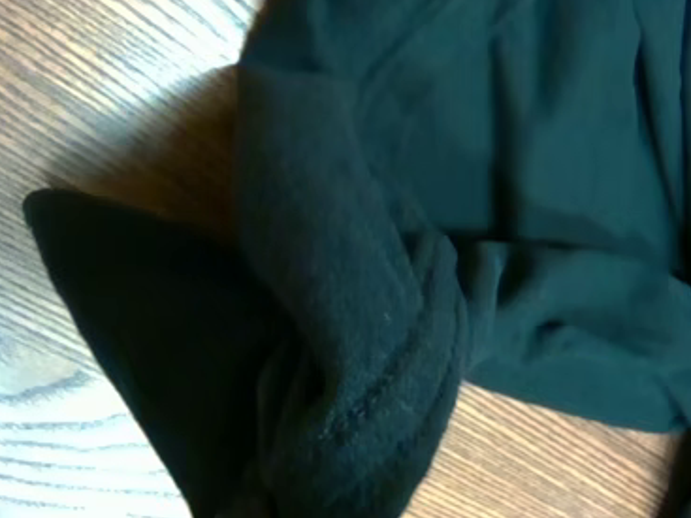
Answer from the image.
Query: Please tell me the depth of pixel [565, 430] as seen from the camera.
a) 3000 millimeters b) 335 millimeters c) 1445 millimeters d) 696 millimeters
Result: b
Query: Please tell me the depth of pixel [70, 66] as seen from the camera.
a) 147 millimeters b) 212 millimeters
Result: b
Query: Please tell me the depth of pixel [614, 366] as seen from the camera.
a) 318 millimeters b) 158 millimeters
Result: a
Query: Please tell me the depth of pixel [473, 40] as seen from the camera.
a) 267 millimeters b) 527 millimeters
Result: a
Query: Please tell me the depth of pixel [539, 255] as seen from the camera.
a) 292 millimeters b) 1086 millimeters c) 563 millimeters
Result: a
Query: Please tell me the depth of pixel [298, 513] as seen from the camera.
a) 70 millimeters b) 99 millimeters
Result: a
